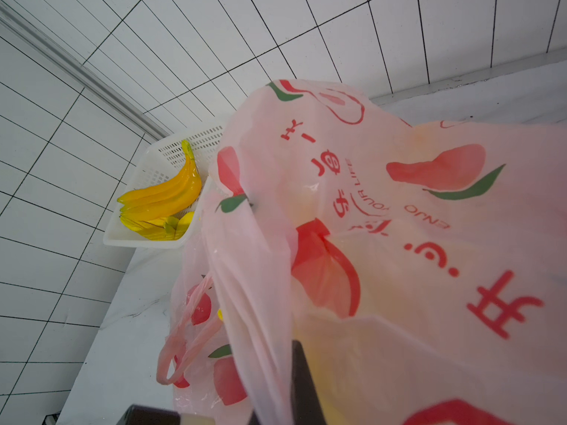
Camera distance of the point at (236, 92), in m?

0.56 metres.

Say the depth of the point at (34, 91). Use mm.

589 millimetres.

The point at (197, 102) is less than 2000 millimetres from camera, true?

Yes.

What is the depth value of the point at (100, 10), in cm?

48 centimetres.

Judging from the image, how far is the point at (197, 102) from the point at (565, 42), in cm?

65 centimetres.

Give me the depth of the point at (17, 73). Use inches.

22 inches.

